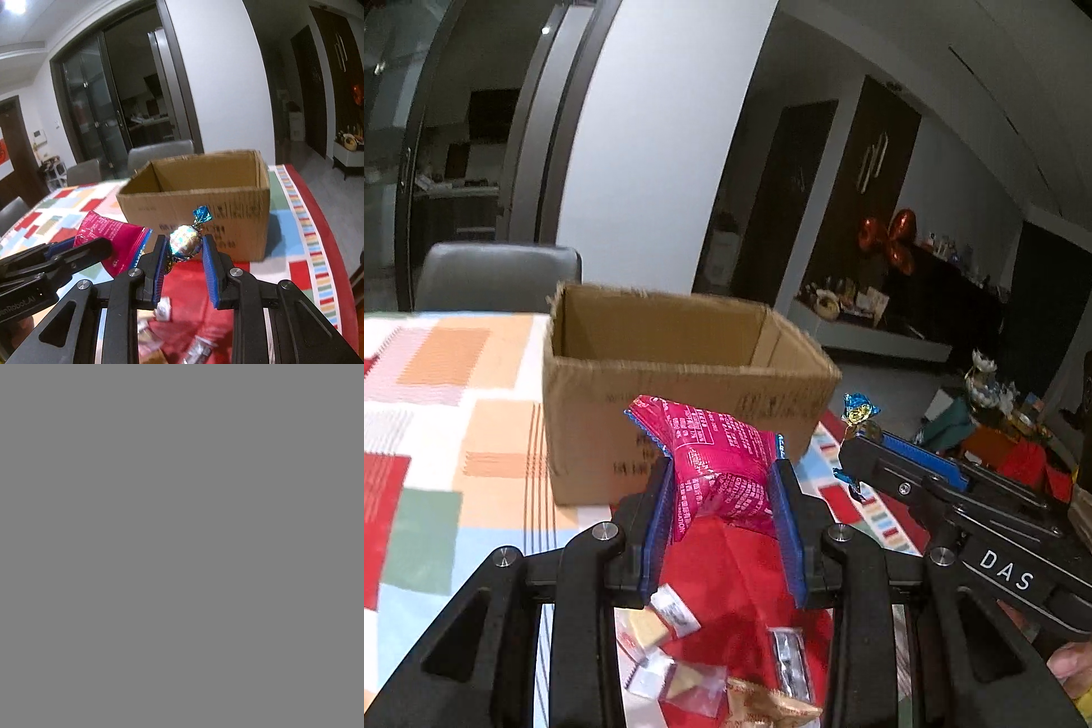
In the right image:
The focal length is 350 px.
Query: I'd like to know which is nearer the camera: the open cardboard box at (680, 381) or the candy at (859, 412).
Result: candy
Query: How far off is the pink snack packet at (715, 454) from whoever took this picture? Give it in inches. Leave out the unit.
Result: 4.3
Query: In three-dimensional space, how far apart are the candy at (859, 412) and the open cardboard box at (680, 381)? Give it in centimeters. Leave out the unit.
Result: 11.5
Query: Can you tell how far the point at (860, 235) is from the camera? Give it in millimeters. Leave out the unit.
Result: 2403
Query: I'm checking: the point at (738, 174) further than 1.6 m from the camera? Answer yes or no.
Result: yes
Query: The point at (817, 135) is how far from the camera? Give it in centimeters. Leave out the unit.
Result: 235.9
